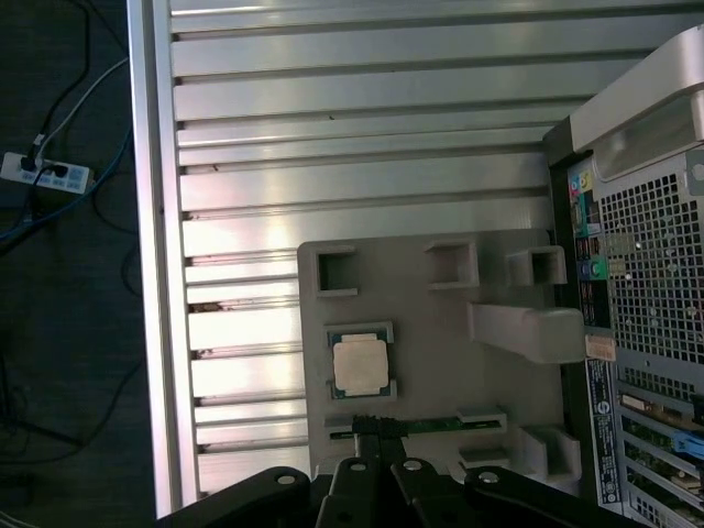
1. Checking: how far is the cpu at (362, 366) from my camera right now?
35.0 cm
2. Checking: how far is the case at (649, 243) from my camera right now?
27.6 cm
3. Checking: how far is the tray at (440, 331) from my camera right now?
36.8 cm
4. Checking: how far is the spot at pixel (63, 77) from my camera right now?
120.2 cm
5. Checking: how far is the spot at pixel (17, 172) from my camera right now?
116.2 cm
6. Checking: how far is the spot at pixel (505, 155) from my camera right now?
38.2 cm
